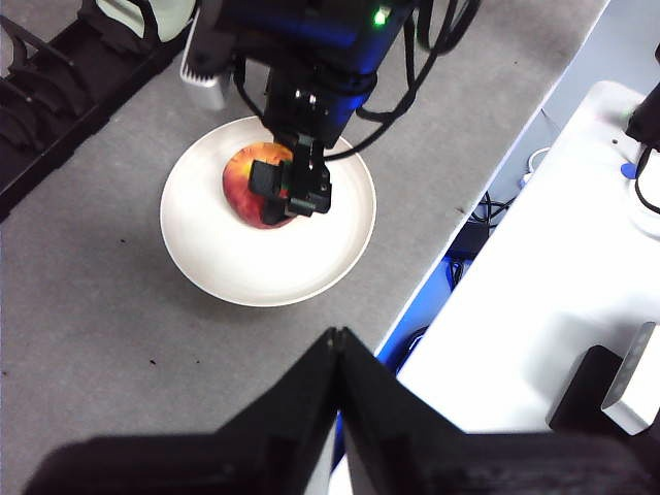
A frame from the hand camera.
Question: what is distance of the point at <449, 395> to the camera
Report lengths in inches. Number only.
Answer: 15.6

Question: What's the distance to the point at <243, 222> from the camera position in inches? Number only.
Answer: 17.5

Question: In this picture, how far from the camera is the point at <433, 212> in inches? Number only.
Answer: 18.2

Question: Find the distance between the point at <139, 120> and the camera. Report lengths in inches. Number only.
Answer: 19.6

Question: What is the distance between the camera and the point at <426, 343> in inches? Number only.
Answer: 16.2

